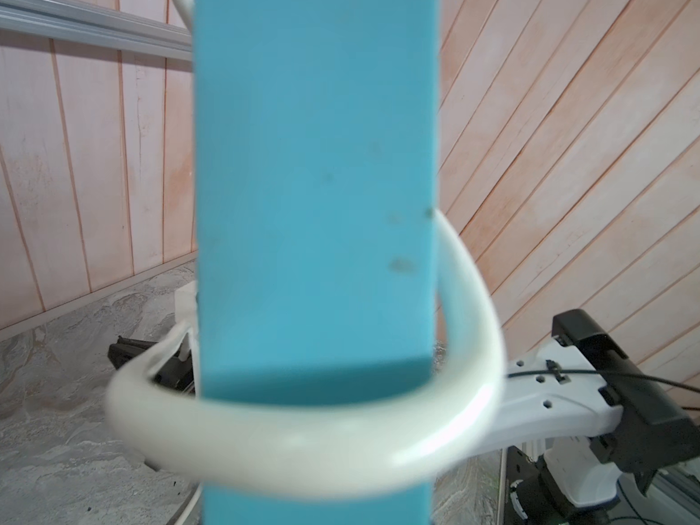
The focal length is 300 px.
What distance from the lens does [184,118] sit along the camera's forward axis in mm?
472

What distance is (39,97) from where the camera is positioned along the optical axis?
294 millimetres

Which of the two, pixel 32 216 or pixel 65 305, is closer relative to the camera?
pixel 32 216

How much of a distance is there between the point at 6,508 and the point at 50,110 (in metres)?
0.403

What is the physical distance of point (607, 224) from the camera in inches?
25.77

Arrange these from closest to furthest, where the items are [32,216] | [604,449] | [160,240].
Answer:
[604,449]
[32,216]
[160,240]

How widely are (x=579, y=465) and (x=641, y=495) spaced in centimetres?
46.8

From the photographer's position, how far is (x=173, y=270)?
0.567 meters

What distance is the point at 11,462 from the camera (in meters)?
0.281

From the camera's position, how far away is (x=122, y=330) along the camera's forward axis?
1.433ft

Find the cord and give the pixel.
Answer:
(309, 442)

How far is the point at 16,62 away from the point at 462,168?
742 mm

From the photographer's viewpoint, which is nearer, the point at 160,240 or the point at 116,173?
the point at 116,173

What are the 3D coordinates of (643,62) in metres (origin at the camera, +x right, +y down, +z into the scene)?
(0.468, -0.303, 0.562)

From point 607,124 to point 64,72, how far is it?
83.0 cm

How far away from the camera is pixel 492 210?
72.9 cm

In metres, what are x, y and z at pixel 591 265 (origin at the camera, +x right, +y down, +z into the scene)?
(0.488, 0.007, 0.687)

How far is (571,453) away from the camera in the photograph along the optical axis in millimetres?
403
